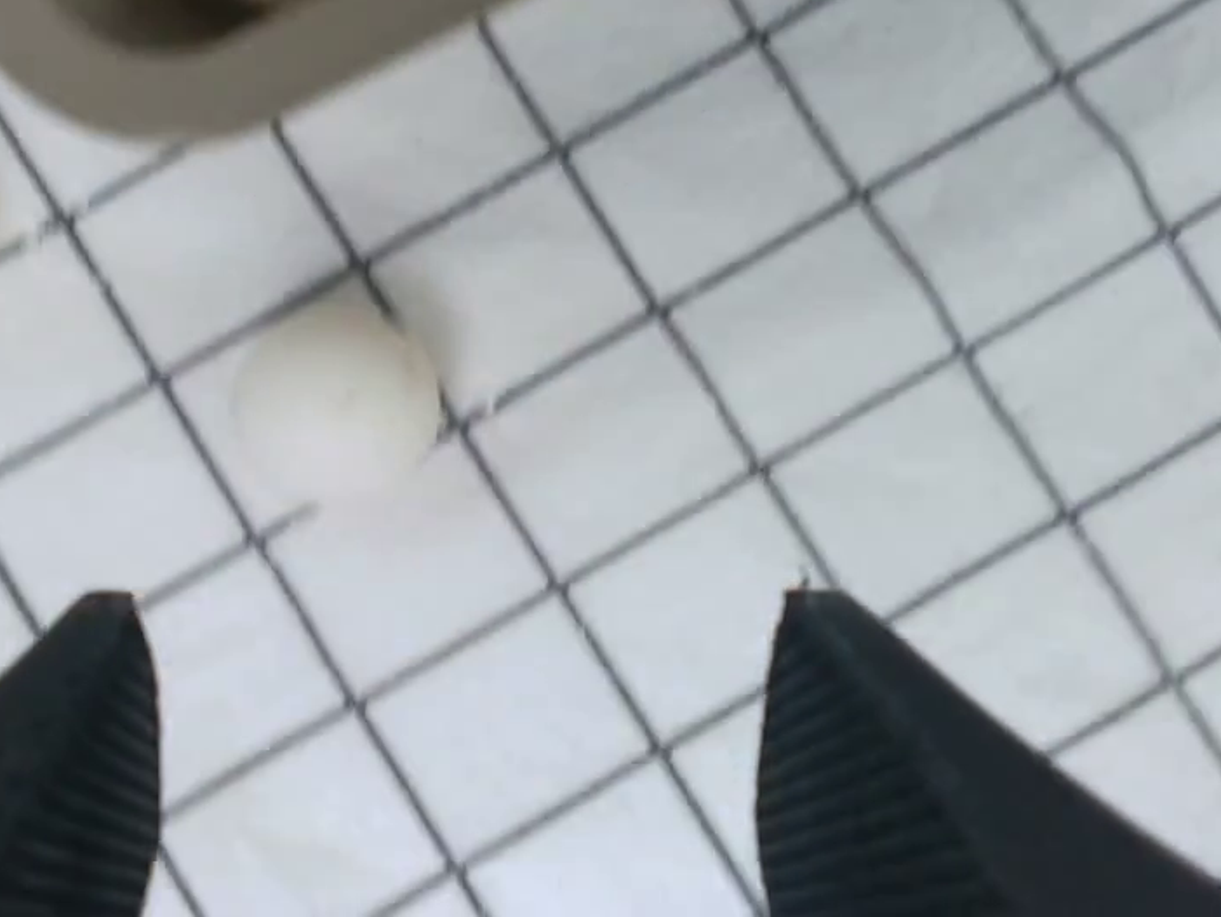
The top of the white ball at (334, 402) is 1.4 inches above the work surface.
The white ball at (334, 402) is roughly 1.5 inches across.
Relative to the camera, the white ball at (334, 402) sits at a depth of 11.3 inches.
